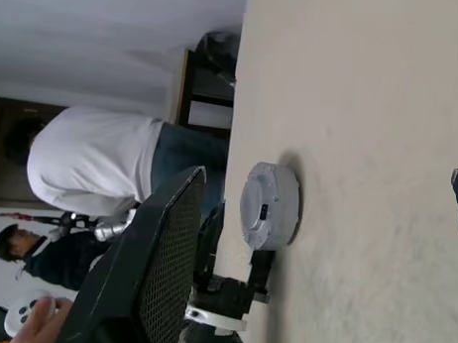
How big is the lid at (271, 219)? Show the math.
Real span ≈ 8.3 cm
Edge pixels: (271, 164), (271, 250)
Span in pixels = 250 - 164 = 86 px
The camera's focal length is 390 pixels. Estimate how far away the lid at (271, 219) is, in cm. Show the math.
Distance = focal length · real span / span in pixels = 390 · 8.3 / 86 = 37.6 cm
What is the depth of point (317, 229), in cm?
33.0
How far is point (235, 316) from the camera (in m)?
0.37
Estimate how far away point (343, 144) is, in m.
0.31
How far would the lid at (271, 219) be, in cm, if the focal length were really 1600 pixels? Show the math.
Distance = focal length · real span / span in pixels = 1600 · 8.3 / 86 = 154.4 cm
